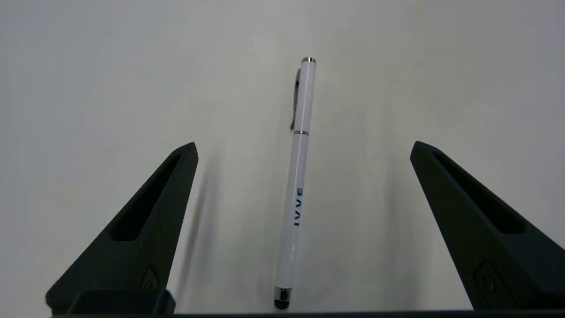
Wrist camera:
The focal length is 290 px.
Input: farther from camera: the pen at 297,185 or the spot at 489,283?
Output: the pen at 297,185
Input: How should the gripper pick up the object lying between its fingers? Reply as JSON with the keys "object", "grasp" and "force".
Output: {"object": "pen", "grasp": "close the fingers across the narrow barrel near its middle", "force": "light but firm enough to stop it rolling or slipping"}
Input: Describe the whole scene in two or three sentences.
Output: A slim, pale pen with a clip and a dark rounded tip lies on a plain, light-coloured surface. Two black gripper fingers reach in from the lower left and lower right, one on either side of it. Nothing else is lying on the surface.
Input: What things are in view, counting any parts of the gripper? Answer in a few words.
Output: A pen, two black gripper fingers, a pale surface
